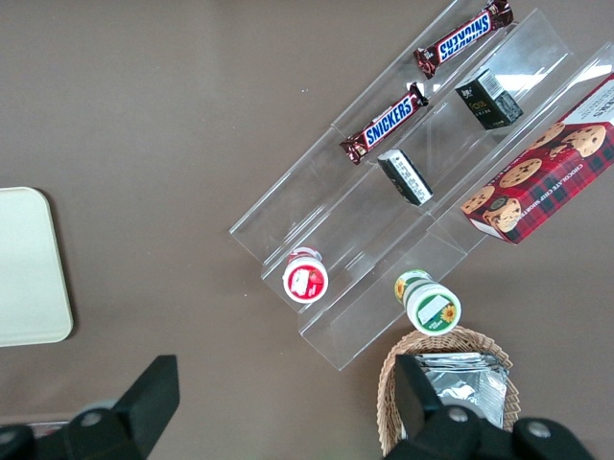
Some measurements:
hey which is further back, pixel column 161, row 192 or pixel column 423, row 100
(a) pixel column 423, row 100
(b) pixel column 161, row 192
b

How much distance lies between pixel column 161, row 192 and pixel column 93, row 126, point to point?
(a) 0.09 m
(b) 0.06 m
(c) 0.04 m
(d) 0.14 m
d

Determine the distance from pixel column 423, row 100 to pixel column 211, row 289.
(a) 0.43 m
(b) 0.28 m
a

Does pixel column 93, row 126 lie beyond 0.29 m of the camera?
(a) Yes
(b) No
a

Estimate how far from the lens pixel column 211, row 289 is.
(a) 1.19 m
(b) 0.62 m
b

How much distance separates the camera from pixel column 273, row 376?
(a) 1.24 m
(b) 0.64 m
b

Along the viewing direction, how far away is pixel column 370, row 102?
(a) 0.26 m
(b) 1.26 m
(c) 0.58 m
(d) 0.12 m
c

